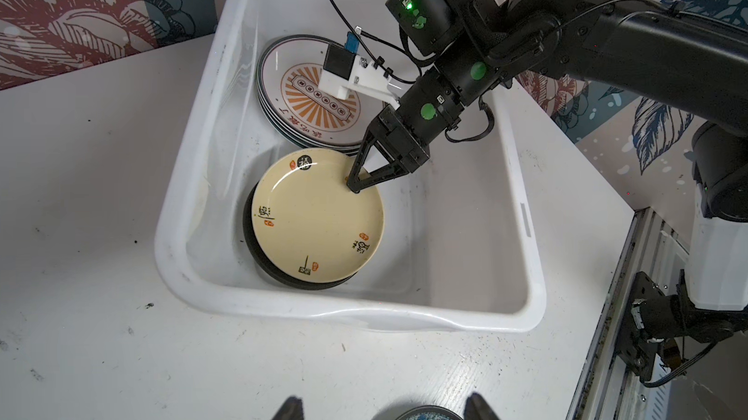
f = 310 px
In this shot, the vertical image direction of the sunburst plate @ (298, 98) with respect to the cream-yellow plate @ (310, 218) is up.
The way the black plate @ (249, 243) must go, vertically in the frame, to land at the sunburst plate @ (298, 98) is up.
